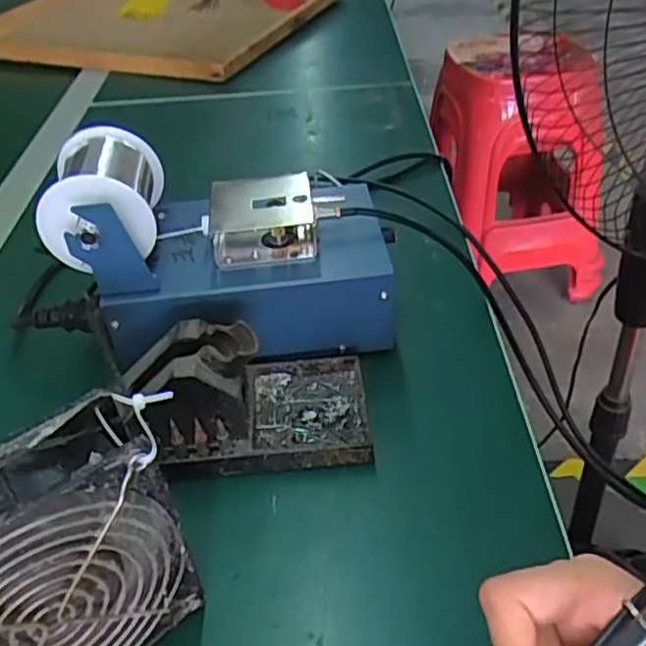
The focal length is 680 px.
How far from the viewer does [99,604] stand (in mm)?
279

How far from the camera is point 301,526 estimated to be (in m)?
0.36

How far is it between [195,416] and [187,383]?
23 millimetres

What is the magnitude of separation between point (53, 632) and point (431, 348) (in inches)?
11.34

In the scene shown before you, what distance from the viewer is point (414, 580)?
0.34 meters

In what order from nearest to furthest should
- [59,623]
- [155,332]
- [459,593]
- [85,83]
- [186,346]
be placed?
[59,623]
[459,593]
[186,346]
[155,332]
[85,83]

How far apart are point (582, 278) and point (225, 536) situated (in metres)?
1.43

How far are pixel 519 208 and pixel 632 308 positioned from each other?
1279 millimetres

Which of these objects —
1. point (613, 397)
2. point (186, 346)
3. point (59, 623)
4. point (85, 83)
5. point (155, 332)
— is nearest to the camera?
point (59, 623)

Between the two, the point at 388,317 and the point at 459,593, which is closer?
the point at 459,593

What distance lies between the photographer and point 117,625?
0.953 feet

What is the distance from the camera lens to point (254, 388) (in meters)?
0.43

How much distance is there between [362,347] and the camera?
448mm

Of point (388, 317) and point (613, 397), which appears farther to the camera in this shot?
point (613, 397)

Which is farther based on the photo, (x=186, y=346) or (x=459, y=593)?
(x=186, y=346)

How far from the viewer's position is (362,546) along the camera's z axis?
0.35m

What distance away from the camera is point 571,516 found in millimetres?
1054

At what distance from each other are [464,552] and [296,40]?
0.84 m

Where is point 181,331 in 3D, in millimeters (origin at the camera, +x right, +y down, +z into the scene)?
(-80, 5, 383)

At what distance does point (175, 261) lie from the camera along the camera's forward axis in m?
0.44

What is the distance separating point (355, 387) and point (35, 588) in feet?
0.72

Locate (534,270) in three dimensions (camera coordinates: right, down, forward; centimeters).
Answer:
(48.9, -12.1, 157.0)

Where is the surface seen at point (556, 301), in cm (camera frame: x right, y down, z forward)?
(56.5, -5.1, 164.7)
